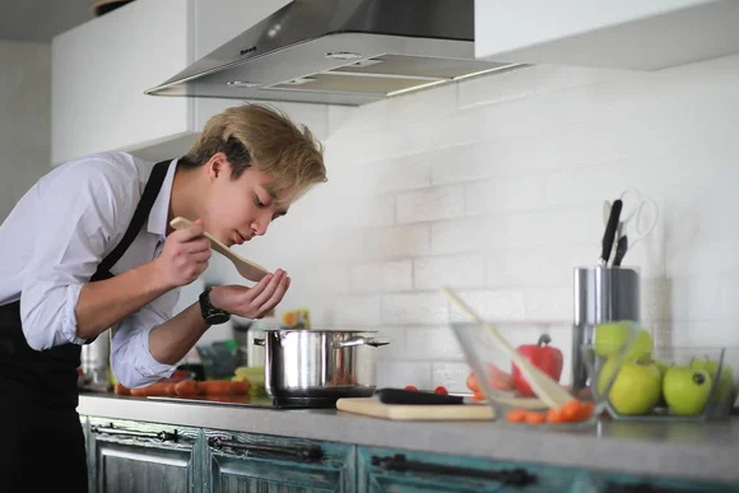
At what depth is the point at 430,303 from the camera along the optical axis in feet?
10.6

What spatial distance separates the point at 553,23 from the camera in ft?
7.29

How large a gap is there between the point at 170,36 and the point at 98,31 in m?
0.57

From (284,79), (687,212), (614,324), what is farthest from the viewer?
(284,79)

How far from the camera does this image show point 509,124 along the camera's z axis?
300cm

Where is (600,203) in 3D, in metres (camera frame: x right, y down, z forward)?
(0.57, -0.11, 2.70)

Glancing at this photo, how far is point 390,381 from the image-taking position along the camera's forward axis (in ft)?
11.0

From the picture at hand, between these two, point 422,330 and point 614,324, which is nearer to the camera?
point 614,324

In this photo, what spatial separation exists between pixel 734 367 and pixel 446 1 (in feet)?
3.63

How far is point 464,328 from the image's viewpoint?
205cm

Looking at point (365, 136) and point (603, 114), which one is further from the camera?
point (365, 136)

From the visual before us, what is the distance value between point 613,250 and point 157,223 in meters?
1.08

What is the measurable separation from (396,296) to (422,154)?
0.44 meters

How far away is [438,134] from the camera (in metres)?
3.24

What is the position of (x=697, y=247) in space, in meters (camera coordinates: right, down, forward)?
(0.74, 0.00, 2.48)

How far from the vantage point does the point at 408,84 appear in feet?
10.5

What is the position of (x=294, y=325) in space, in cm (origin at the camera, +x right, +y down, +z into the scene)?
(-25, 26, 363)

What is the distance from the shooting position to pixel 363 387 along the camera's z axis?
2.73m

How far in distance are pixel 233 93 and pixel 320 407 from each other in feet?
3.57

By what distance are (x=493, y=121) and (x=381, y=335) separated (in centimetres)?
77

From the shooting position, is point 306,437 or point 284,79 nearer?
point 306,437

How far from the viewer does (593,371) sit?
202 centimetres

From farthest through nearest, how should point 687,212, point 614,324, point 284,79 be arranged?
point 284,79, point 687,212, point 614,324
